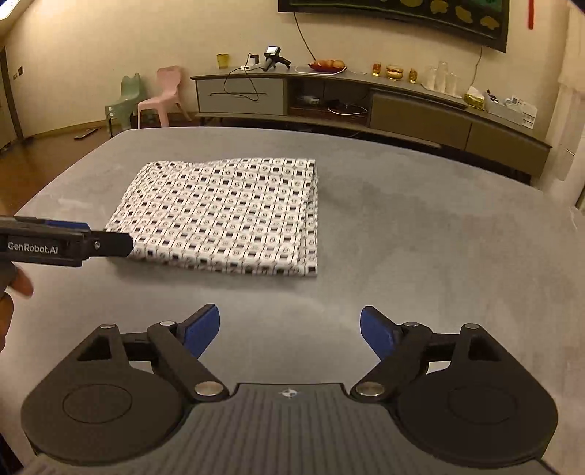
Is the surface at (150, 265) farther from the camera than the surface at (389, 160), or is it the other way around?
[A] the surface at (389, 160) [B] the surface at (150, 265)
-> A
From this vantage point, how far off is the surface at (512, 285)?
[A] 0.272 m [B] 0.059 m [C] 0.028 m [D] 0.127 m
-> A
The surface at (236, 29) vs the surface at (175, 250): how much deeper into the scene is the first?
[A] 2.088 m [B] 1.111 m
-> B
Hey, which is nearer the camera, the surface at (146, 49) or the surface at (384, 211)?
[A] the surface at (146, 49) [B] the surface at (384, 211)
-> B
